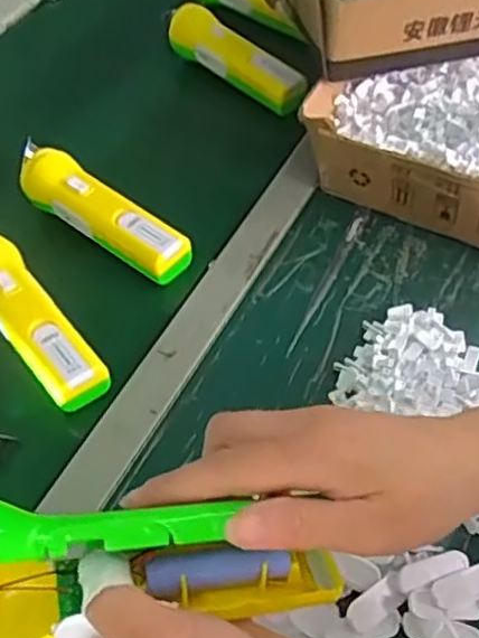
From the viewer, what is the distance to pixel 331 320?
577 millimetres

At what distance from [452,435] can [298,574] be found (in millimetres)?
96

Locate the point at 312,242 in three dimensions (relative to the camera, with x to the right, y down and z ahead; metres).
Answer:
(0.066, -0.061, 0.636)

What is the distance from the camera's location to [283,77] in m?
0.773

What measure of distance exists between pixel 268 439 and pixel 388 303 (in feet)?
0.997

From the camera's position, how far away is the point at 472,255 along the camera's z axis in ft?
2.003

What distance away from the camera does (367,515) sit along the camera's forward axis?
279 millimetres

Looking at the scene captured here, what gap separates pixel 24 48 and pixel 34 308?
472mm

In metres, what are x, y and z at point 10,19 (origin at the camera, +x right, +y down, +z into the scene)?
(-0.265, -0.342, 0.937)

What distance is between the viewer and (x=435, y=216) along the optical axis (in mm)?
619

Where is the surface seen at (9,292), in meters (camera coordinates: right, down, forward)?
(-0.172, -0.014, 0.568)

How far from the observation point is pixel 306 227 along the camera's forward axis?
0.648 meters

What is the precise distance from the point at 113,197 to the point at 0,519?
40.7 centimetres

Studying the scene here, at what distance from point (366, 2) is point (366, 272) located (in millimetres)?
215

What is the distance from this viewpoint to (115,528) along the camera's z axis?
0.279 metres

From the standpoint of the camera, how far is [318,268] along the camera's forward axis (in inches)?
24.33

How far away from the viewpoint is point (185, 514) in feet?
0.941
